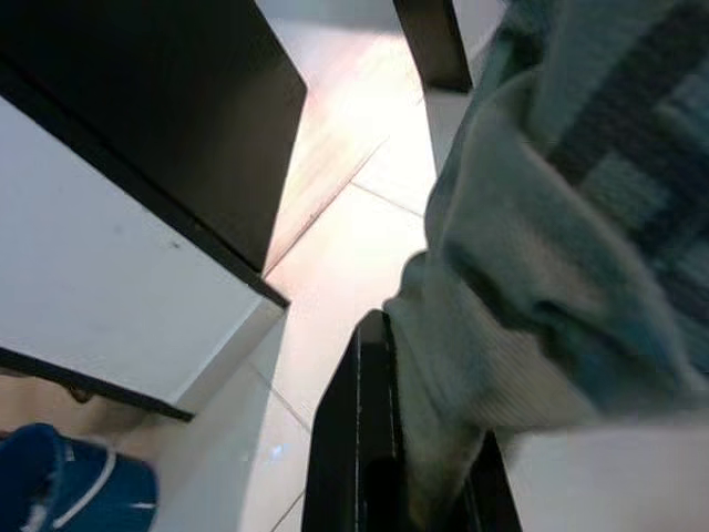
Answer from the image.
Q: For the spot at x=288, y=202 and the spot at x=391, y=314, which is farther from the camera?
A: spot at x=288, y=202
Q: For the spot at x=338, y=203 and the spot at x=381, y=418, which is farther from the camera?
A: spot at x=338, y=203
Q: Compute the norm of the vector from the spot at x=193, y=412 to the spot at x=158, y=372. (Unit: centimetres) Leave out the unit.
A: 15.3
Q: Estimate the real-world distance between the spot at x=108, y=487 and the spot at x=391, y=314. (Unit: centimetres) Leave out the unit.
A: 102.3
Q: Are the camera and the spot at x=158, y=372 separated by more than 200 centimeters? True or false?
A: False.
